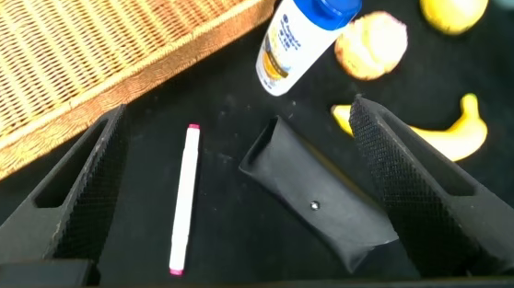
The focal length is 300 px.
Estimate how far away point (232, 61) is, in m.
0.364
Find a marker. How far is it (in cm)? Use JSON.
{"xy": [180, 237], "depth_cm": 30.1}
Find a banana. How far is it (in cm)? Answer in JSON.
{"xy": [458, 141], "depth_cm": 32.9}
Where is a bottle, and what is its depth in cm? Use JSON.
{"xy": [319, 7], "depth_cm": 20.9}
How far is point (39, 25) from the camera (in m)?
0.344
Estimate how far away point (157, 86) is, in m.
0.348
